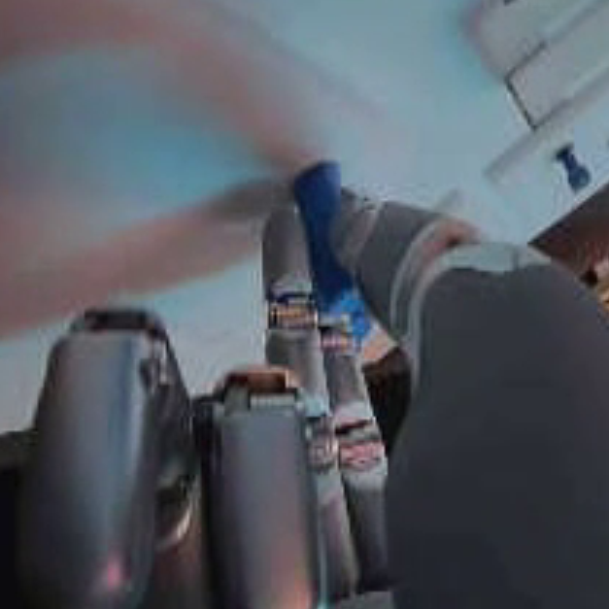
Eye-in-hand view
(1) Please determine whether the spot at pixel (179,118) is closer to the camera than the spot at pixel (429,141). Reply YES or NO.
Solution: YES
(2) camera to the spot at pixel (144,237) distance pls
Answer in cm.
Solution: The depth is 13.9 cm.
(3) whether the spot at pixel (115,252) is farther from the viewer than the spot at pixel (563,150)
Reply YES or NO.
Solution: NO
